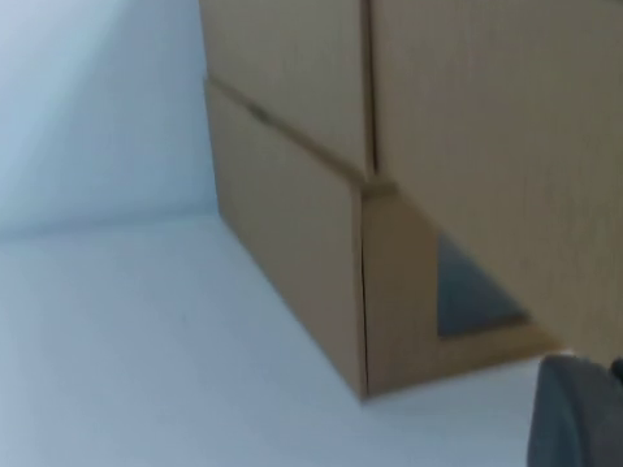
[request] Which lies at the greater depth: the spot at pixel (297, 441) or the spot at pixel (7, 94)?
[reply] spot at pixel (7, 94)
[request] Depth reading at the spot at pixel (199, 145) (centimetres)? No need to be exact. Digits only.
[reply] 72
[request] Which is further into the scene, the spot at pixel (150, 44) or the spot at pixel (503, 381)?
[reply] spot at pixel (150, 44)
[request] Is the spot at pixel (191, 113) nearer the camera than the spot at pixel (249, 461) is?
[reply] No
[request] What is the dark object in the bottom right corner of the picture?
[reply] It looks like part of the gripper that the camera is mounted on.
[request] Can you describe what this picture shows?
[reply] A blurry view of brown, cardboard-like boxes or panels stacked on a pale surface in front of a pale wall, with a dark gripper part at the lower right edge.
